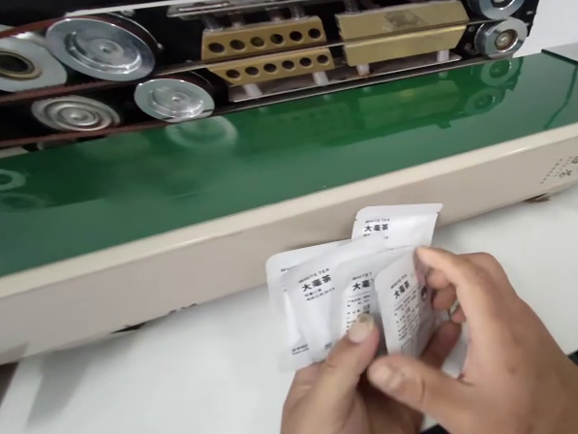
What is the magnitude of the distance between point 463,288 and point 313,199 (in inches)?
4.26

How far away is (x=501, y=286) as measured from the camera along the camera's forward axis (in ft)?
0.555

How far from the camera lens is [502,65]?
9.36 inches

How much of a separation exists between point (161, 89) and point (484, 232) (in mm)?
316

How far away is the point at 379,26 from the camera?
0.207 meters

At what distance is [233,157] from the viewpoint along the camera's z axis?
1.087 feet

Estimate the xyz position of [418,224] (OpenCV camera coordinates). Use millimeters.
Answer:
(83, 9, 200)

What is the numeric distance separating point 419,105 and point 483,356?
28.6 cm

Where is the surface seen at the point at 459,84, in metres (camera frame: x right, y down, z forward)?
(0.166, -0.180, 0.262)

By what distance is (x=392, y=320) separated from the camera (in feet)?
0.608

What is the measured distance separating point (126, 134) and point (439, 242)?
0.953 ft

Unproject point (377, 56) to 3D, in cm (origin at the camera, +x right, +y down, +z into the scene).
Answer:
(6.8, -18.3, 23.5)

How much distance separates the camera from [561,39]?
0.370 metres

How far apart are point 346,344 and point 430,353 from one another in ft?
0.266

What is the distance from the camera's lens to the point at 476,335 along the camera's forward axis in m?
0.159

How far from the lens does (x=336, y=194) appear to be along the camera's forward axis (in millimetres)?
175

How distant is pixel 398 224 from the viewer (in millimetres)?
195
